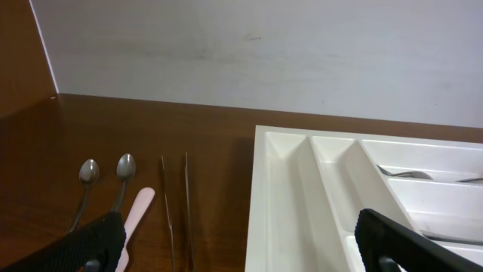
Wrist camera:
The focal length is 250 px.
**Question:** Quick one: fingertip distance to the white plastic spoon located at [145, 196] (mm)?
**Answer:** 277 millimeters

**Question:** With respect to the gripper, is the metal spoon located at [126, 165] located on the left or on the right?
**Answer:** Left

**Question:** Tool tip moves 300 millimeters along its heading. Still short of the metal spoon located at [126, 165] afterwards?
**Answer:** No

